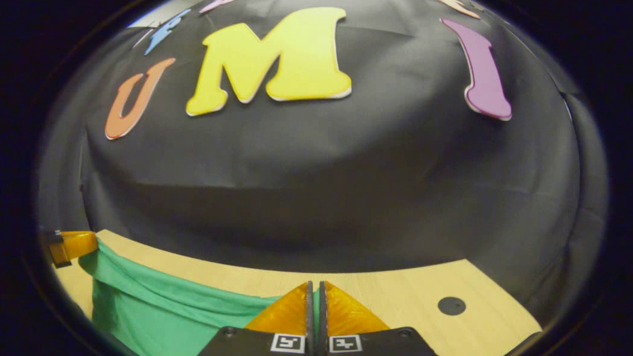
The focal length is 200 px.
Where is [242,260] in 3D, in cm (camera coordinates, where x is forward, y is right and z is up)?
(35.2, -16.0, -19.6)

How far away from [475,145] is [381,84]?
0.218m

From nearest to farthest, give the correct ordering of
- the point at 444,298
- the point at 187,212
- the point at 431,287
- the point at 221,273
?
1. the point at 444,298
2. the point at 431,287
3. the point at 221,273
4. the point at 187,212

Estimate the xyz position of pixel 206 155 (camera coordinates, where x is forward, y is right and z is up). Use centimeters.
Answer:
(32.3, -21.1, 5.5)

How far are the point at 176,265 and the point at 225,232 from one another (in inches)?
6.08

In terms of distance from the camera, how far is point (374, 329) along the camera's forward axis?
0.198 ft

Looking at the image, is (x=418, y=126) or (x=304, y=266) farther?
(x=304, y=266)

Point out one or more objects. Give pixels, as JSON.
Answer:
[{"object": "shirt", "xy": [162, 319]}]

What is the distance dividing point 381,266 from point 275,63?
0.500 m

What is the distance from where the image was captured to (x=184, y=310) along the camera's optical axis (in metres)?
0.161

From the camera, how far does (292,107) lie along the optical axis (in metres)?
0.305

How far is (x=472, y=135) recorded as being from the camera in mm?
262

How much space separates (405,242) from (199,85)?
0.569 meters

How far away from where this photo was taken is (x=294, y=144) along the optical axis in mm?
307

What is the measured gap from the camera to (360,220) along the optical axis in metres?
0.318

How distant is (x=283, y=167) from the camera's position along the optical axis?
1.023ft

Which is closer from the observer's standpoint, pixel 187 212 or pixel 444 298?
pixel 444 298

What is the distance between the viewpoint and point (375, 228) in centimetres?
31.9
